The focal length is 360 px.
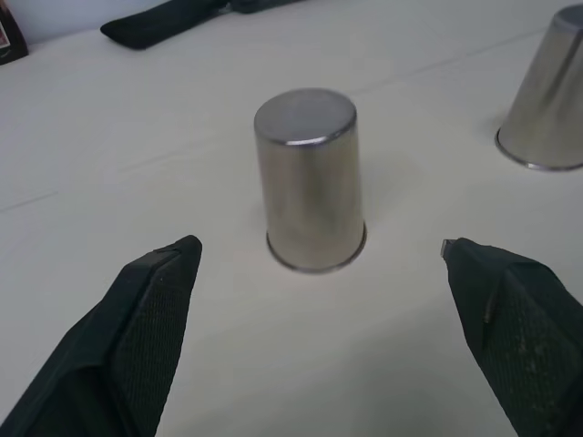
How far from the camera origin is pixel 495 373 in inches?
2.97

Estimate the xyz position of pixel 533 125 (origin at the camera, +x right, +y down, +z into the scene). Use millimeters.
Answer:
(139, -55, 204)

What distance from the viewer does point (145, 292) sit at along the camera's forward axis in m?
0.067

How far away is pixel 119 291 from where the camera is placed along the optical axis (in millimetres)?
69

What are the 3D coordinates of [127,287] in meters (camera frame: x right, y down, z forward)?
(-0.032, 0.013, 0.070)

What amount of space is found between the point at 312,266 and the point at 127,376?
121 millimetres

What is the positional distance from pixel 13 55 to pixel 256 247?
509 mm

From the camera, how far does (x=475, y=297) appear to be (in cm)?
8.2

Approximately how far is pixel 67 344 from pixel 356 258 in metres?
0.139

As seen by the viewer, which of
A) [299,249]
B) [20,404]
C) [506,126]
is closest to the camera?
[20,404]

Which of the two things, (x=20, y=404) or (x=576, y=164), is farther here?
(x=576, y=164)

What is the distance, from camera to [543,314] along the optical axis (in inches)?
2.40

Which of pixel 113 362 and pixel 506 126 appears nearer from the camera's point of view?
pixel 113 362

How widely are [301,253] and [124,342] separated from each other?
0.116 meters

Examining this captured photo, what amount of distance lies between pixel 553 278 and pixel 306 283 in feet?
0.381

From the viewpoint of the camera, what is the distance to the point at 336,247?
0.559ft

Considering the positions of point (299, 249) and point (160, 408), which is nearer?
point (160, 408)

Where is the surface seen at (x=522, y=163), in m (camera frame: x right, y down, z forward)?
(0.143, -0.035, 0.221)

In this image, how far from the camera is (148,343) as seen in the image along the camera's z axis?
68mm

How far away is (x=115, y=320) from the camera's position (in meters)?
0.063

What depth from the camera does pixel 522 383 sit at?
0.067 m

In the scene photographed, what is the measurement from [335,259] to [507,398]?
107 mm

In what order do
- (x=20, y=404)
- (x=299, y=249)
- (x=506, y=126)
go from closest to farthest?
(x=20, y=404)
(x=299, y=249)
(x=506, y=126)
